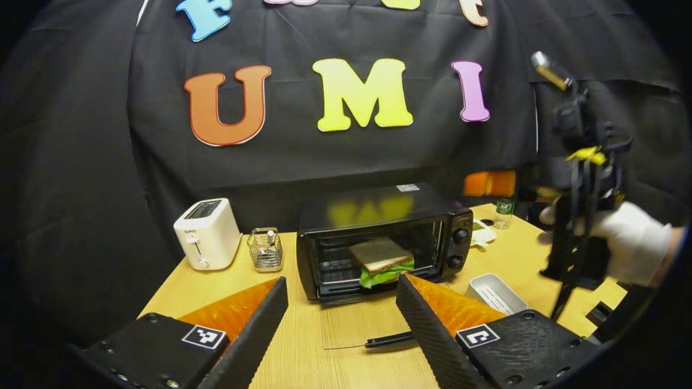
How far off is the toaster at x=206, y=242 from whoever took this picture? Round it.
0.48 meters
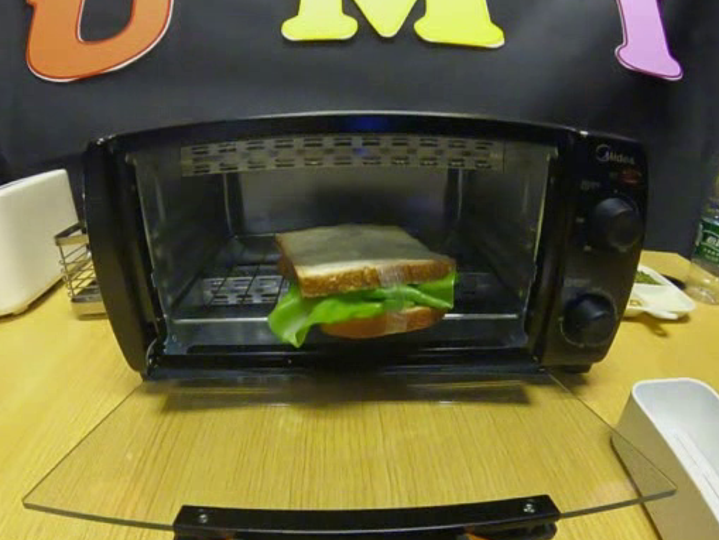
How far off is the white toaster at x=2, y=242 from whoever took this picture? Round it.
0.36 meters
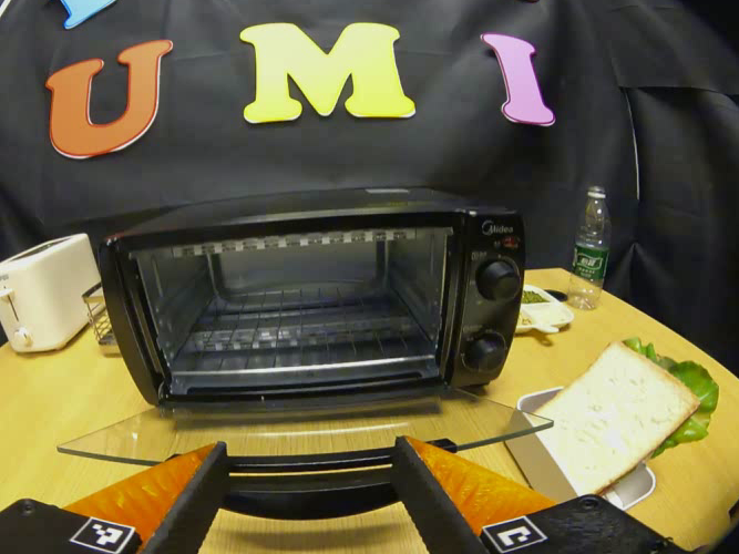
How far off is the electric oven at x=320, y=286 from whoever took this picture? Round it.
0.45 meters
